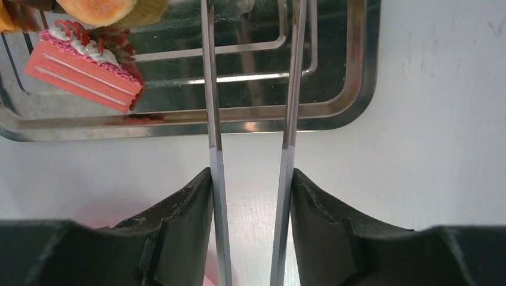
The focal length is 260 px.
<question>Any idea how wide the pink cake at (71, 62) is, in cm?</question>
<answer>Approximately 4.7 cm.</answer>
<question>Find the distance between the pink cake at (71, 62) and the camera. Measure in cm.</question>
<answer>Depth: 18.4 cm.</answer>
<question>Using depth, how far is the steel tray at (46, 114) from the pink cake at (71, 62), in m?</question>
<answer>Roughly 0.090 m in a straight line.</answer>
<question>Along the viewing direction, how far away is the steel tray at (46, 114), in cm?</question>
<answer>Estimated at 24.0 cm.</answer>
